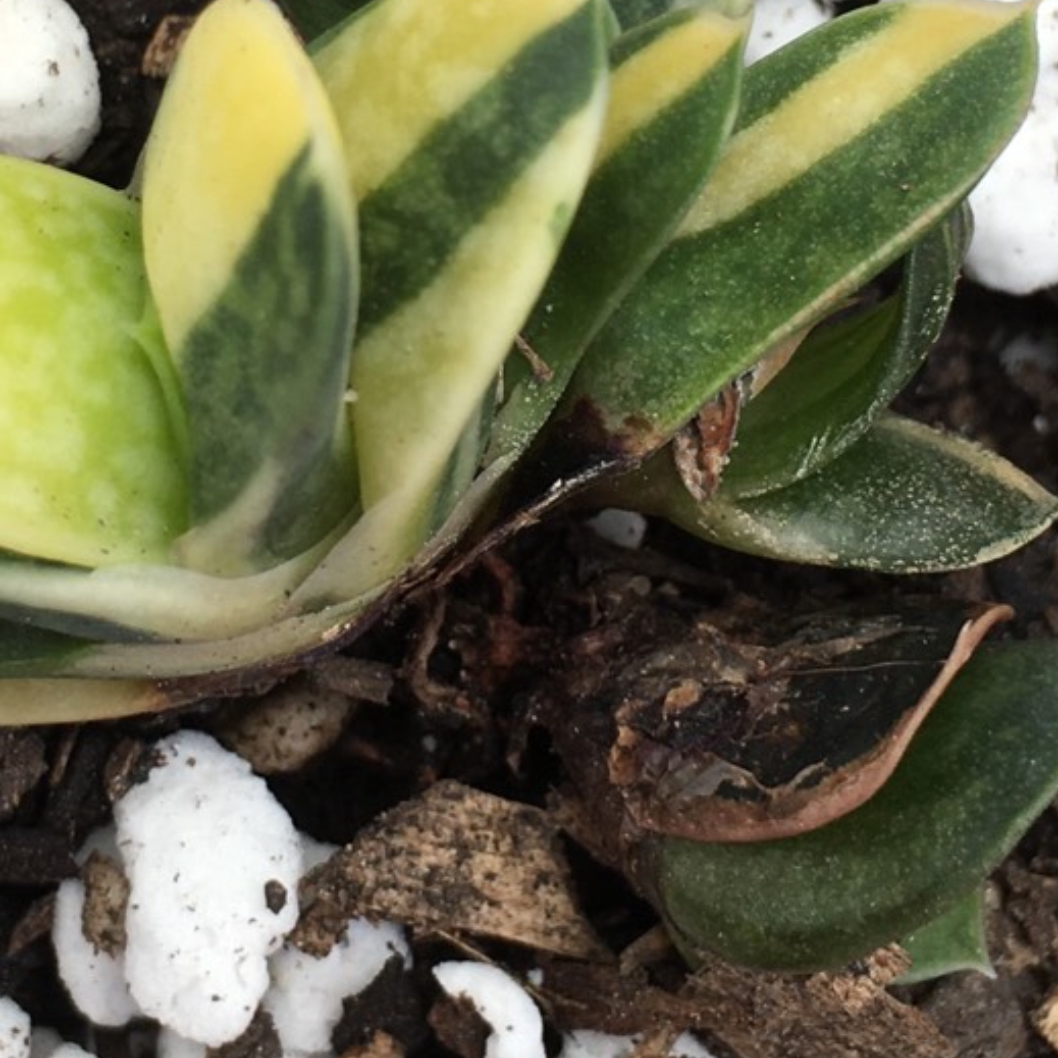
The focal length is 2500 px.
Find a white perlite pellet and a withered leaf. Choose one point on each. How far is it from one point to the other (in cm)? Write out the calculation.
White perlite pellet: pixel (204, 885), depth: about 8.0 cm
Withered leaf: pixel (757, 720), depth: about 7.7 cm
Gap across the image: about 1.8 cm
Depth gap = 8.0 - 7.7 = 0.3 cm
Distance = sqrt(gap across the image^2 + depth gap^2) = sqrt(1.8^2 + 0.3^2) = 1.8 cm
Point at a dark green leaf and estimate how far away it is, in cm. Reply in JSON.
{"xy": [808, 200], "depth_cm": 6.9}
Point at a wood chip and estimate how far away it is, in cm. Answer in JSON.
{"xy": [451, 875], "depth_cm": 8.3}
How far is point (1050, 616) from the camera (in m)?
0.09
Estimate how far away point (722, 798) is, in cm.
7.6
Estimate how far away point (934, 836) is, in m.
0.07
